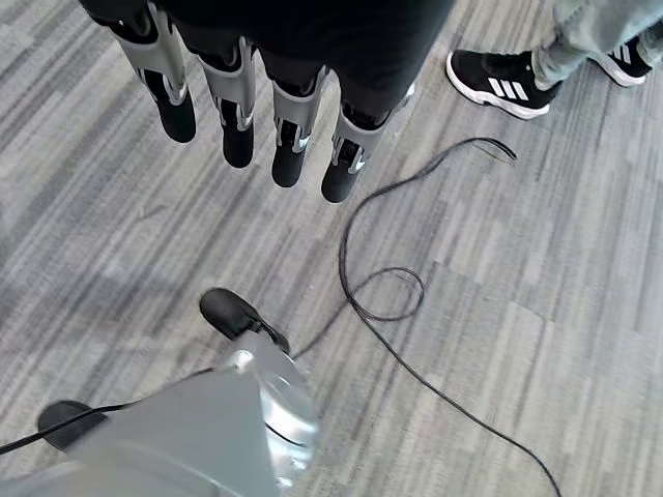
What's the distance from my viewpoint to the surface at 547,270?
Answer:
739 millimetres.
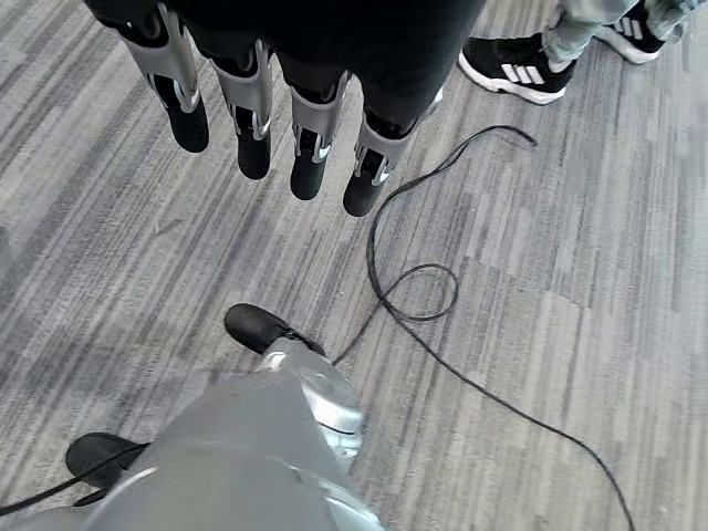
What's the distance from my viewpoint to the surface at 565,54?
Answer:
752 millimetres.
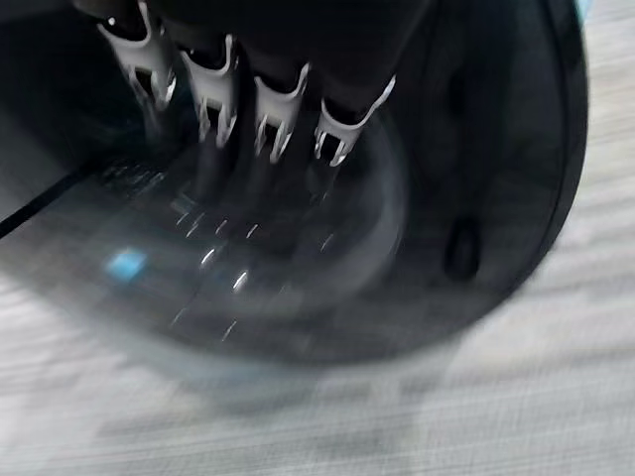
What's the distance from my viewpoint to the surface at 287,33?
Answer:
66 millimetres.
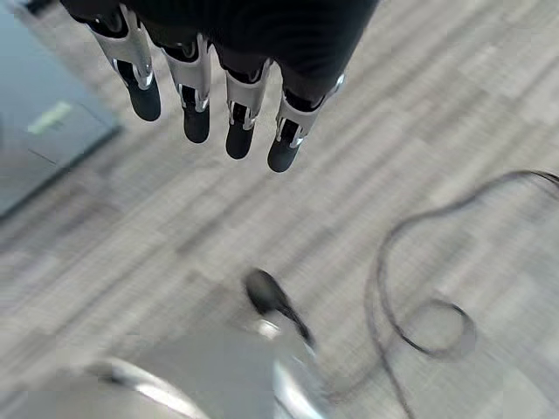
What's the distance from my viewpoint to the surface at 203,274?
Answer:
628 millimetres.
